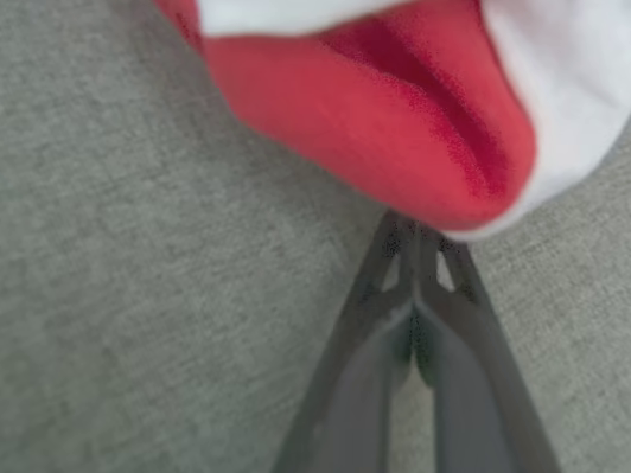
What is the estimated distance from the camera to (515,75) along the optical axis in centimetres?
7.0

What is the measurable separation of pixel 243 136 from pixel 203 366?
1.42 inches

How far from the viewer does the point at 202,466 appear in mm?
85

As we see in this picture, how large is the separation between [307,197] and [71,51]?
4.4cm

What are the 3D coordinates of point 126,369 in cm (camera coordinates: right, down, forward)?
(-2.5, 1.7, 8.5)

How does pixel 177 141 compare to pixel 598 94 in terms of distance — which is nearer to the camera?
pixel 598 94

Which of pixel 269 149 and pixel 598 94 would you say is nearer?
pixel 598 94

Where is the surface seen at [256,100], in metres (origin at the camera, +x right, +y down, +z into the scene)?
(-0.007, -0.016, 0.069)

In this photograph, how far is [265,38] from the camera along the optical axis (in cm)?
6.7

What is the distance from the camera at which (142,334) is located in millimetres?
87

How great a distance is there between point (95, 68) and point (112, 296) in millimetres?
36

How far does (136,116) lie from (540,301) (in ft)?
0.253

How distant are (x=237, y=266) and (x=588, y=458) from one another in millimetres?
70

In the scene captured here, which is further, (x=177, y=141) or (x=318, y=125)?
(x=177, y=141)

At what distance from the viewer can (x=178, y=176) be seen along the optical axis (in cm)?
9.3

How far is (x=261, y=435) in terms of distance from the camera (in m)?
0.087

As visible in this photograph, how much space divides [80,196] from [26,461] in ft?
0.114

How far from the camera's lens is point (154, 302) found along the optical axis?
88mm

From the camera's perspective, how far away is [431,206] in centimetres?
7.0

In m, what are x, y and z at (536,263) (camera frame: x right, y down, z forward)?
(0.042, 0.005, 0.106)

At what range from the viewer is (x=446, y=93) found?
0.229 feet
